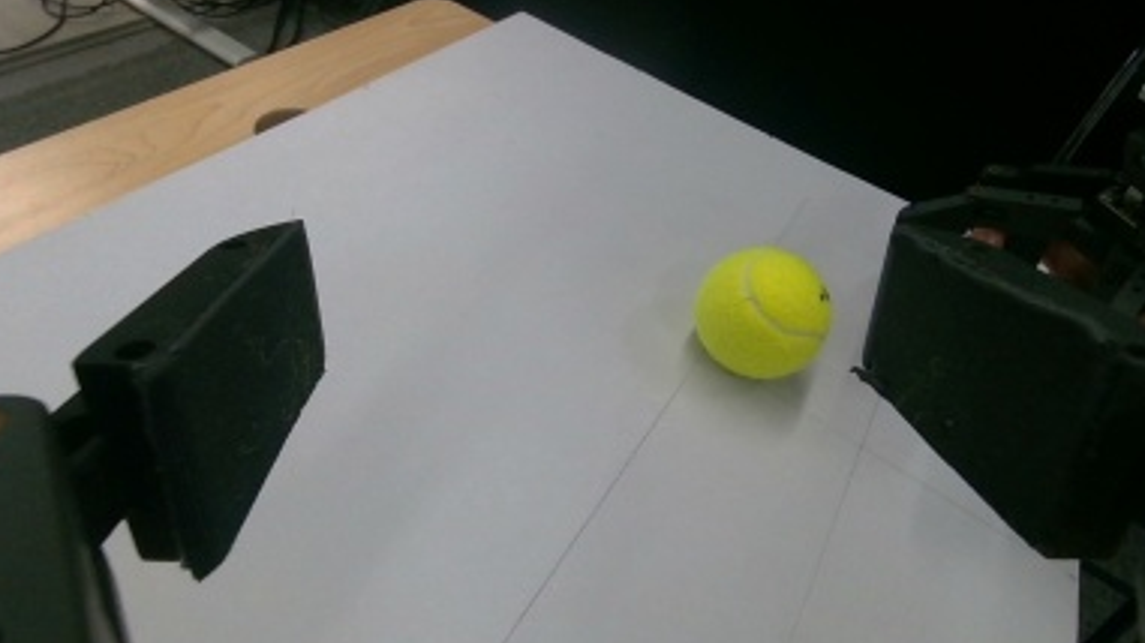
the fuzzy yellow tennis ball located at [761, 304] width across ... 6 cm
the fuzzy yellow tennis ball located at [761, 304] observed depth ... 31 cm
